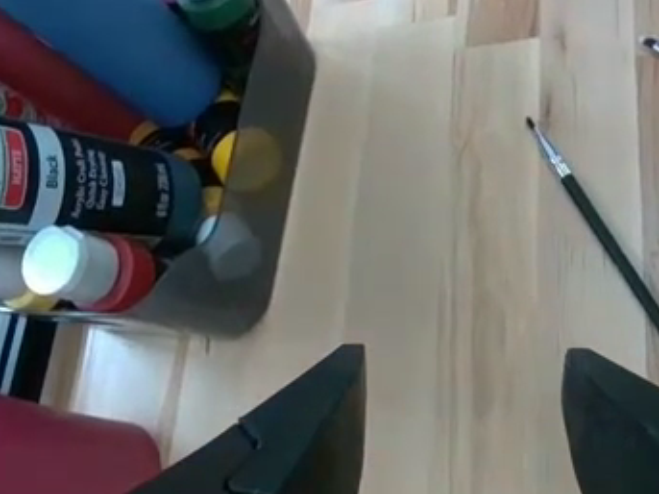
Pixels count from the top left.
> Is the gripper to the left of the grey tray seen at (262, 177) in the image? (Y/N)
N
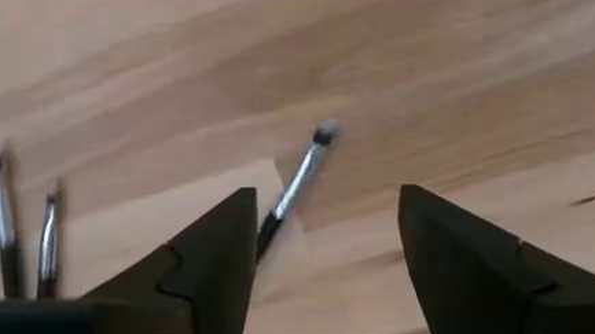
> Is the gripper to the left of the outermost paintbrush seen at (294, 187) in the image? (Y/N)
N
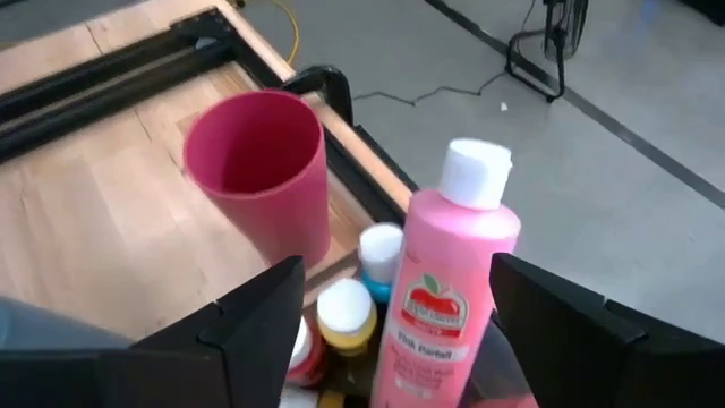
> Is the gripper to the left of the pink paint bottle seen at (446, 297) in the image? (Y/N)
Y
